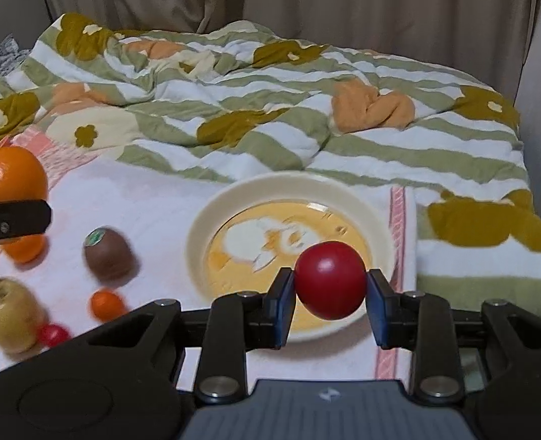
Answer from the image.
the point at 496,177-the point at 91,191 closer to camera: point at 91,191
camera range to the point at 475,155 (inches): 29.2
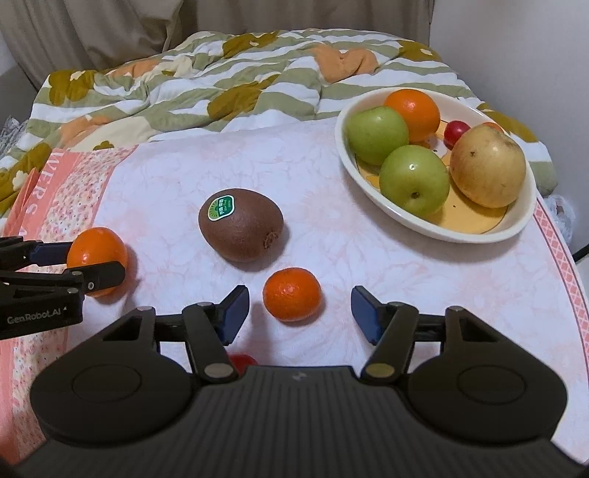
the point at 286,374-the point at 429,152 closer to camera: point at 286,374
camera range to the point at 358,272 (inches): 7.4
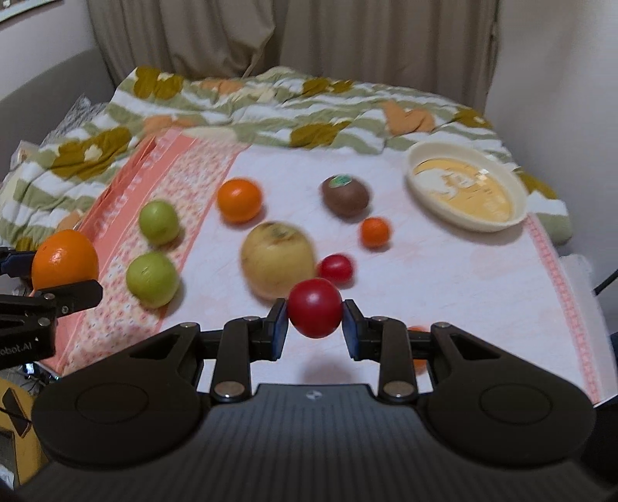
the point at 124,211-the point at 391,36 closer to camera: point at 124,211
camera range to the point at 446,45 (inches): 43.7
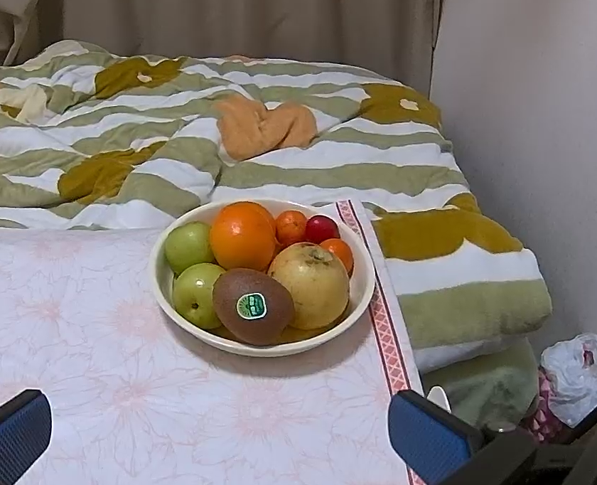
the point at 141,284-the point at 576,353 closer to camera: point at 141,284
camera range to the point at 154,0 (inches): 54.9
